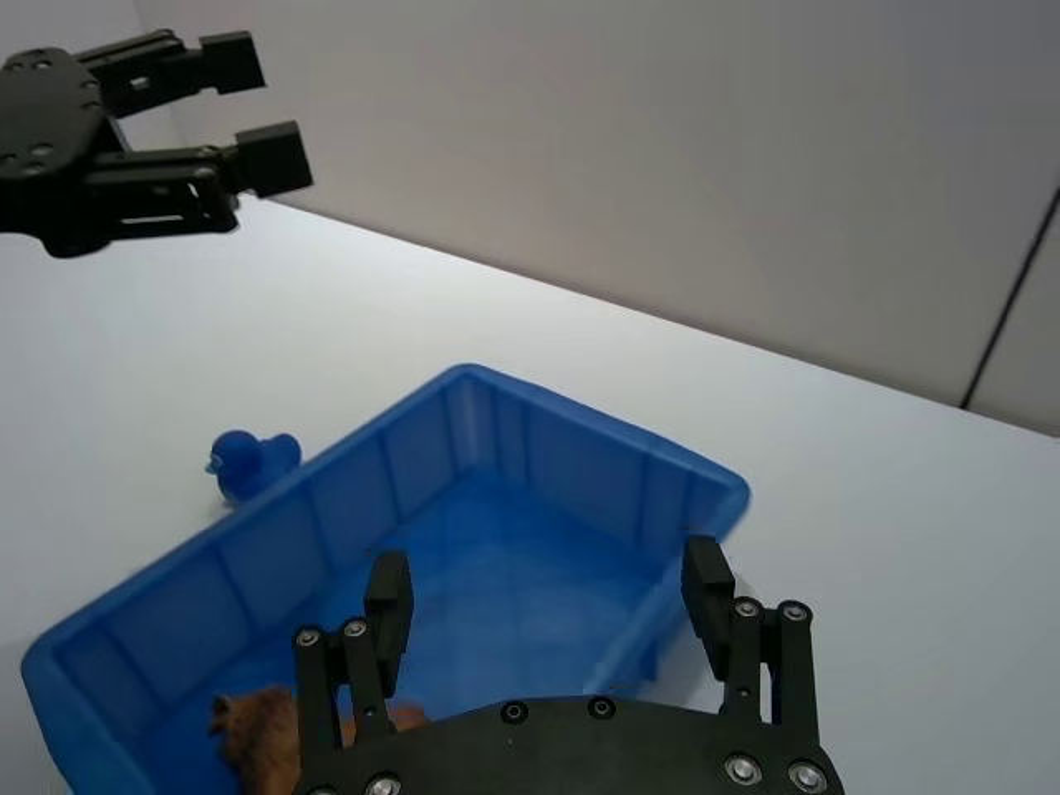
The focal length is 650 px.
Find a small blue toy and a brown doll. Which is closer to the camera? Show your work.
Small blue toy: at (250, 459), depth: about 37.3 cm
Brown doll: at (254, 739), depth: about 23.8 cm
Compare the depths: 23.8 < 37.3
Answer: brown doll
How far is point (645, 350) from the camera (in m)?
0.510
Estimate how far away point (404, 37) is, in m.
0.576
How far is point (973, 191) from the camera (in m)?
0.384
